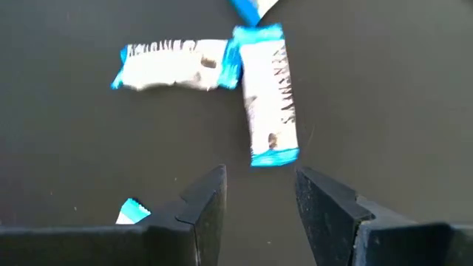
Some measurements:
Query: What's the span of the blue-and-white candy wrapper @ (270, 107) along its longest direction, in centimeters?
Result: I make the blue-and-white candy wrapper @ (270, 107) about 9.3 cm.
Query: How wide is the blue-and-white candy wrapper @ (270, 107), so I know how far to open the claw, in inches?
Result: Probably around 1.2 in.
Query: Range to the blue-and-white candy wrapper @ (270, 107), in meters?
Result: The blue-and-white candy wrapper @ (270, 107) sits about 0.157 m away.
